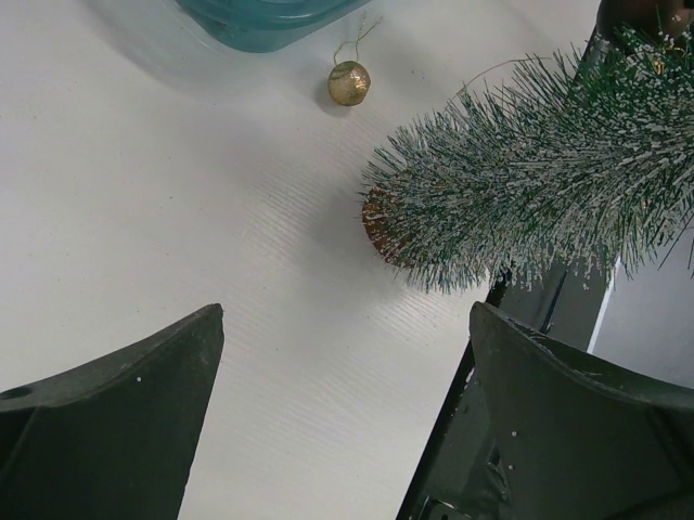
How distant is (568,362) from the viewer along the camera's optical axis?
0.092 m

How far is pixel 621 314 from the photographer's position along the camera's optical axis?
0.471 meters

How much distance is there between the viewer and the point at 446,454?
0.364 meters

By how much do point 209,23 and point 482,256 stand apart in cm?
29.3

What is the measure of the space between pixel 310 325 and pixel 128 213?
16.0 cm

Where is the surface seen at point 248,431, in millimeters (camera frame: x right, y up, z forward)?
(-75, -124, 311)

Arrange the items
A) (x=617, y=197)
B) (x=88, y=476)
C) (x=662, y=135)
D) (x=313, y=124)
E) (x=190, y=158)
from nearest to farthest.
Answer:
1. (x=88, y=476)
2. (x=662, y=135)
3. (x=617, y=197)
4. (x=190, y=158)
5. (x=313, y=124)

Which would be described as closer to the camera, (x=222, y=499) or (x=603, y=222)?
(x=603, y=222)

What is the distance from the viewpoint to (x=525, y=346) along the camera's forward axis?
10.3 centimetres

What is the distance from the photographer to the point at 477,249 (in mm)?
263

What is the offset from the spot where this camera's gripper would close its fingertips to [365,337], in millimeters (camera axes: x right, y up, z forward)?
(15, -45, 208)

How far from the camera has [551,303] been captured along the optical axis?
435 mm

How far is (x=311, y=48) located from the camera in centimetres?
38.7

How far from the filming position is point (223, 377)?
1.020 feet

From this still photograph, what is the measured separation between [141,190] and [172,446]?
0.837 feet

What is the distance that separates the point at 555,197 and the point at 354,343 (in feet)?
0.667

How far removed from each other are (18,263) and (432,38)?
42.0cm

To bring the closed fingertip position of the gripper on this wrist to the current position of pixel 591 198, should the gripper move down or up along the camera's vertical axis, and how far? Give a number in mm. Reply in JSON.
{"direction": "up", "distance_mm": 47}

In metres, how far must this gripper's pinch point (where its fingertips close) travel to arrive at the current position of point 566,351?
0.073

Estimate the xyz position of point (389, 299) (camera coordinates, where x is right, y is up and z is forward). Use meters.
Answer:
(0.034, -0.032, 0.372)

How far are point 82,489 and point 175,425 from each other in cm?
3.6

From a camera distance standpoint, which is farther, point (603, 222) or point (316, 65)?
point (316, 65)

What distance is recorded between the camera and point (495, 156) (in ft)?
0.753

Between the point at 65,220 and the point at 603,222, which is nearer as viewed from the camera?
the point at 603,222

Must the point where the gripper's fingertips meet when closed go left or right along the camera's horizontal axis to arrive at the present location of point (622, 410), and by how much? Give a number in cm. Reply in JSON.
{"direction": "right", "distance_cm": 4.5}

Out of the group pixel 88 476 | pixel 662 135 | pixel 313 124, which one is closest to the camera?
pixel 88 476

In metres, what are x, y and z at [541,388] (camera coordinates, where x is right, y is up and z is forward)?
(0.043, -0.028, 0.094)
